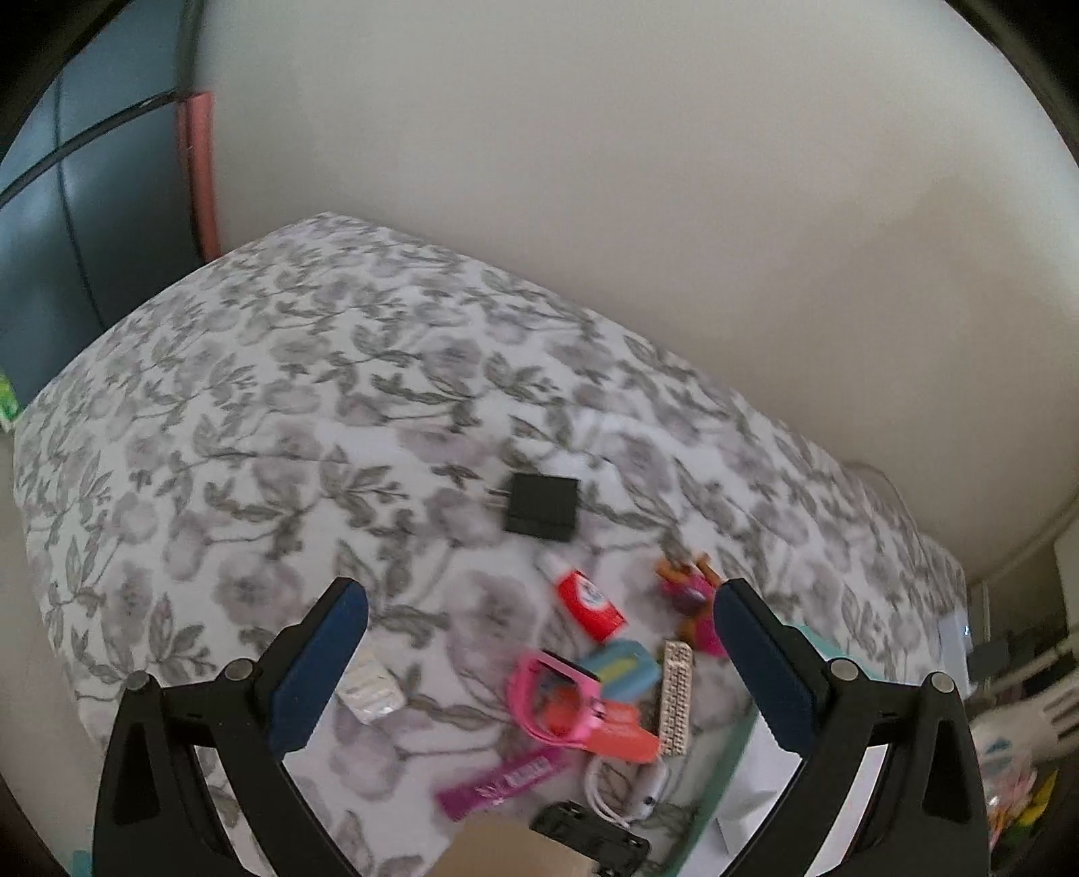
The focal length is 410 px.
<question>With focus locked on the purple bar, does the black charger sit in front of the focus or behind the focus?</question>
<answer>behind the focus</answer>
<question>The arm must reach the patterned strip, starting from the purple bar; which direction across the image is that, left or right?</question>
<answer>right</answer>
